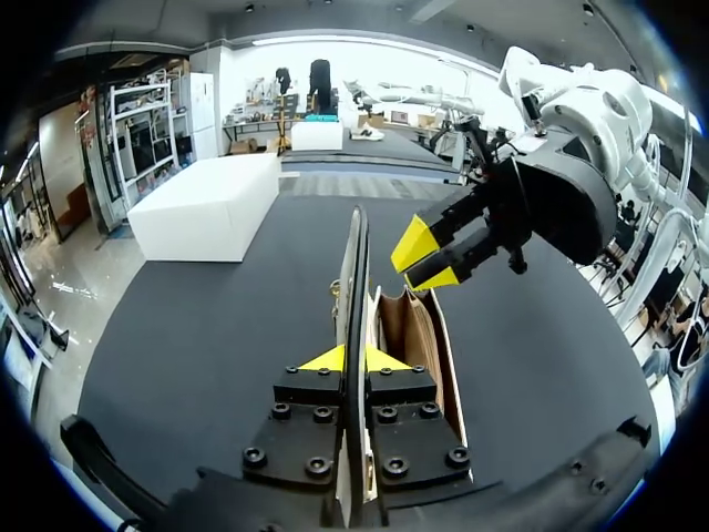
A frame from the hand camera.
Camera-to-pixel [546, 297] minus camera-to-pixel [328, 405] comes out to 0.358 m.
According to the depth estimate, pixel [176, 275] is 0.418 m from the camera.
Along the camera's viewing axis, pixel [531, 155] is 0.123 m out.
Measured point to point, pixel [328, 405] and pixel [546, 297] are 0.603 m apart.
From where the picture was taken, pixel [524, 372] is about 0.288 m away.
